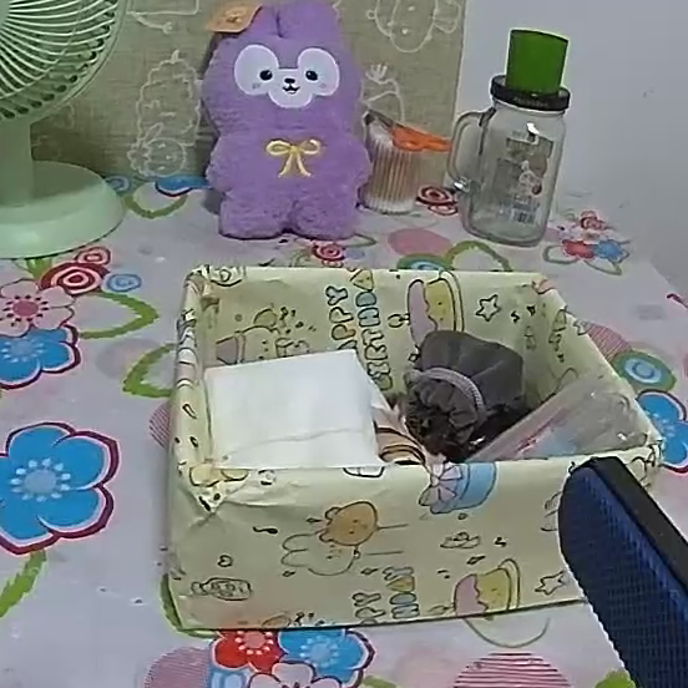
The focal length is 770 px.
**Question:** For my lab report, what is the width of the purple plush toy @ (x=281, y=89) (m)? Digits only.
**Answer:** 0.125

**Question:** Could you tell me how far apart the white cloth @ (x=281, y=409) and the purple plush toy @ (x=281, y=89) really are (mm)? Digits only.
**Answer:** 379

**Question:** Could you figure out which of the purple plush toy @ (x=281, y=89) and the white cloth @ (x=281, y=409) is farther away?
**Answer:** purple plush toy

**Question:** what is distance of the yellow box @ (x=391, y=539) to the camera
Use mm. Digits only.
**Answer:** 265

